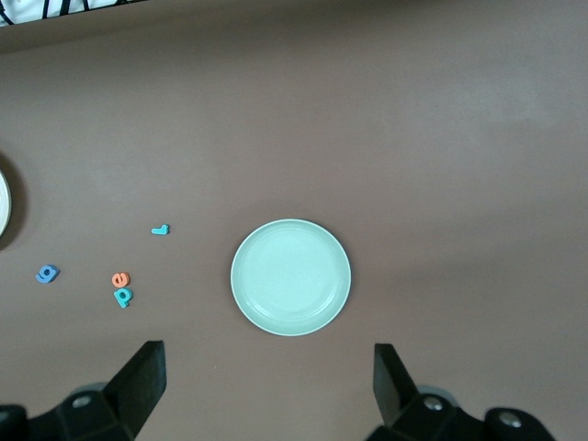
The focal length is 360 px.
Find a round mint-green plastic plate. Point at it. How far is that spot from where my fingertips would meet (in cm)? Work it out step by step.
Where the fingertips would meet: pixel (272, 351), depth: about 16.4 cm
Round mint-green plastic plate: pixel (290, 271), depth: about 60.7 cm
Forward = object depth - fingertip depth = 60.7 - 16.4 = 44.3 cm
Right of the fingertips: about 0.2 cm
Down from the fingertips: about 2.5 cm
Distance = sqrt(forward^2 + right^2 + down^2) = sqrt(44.3^2 + 0.2^2 + 2.5^2) = 44.4 cm
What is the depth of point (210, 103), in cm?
58.2
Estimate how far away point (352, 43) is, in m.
0.57
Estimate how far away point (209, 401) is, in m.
0.63
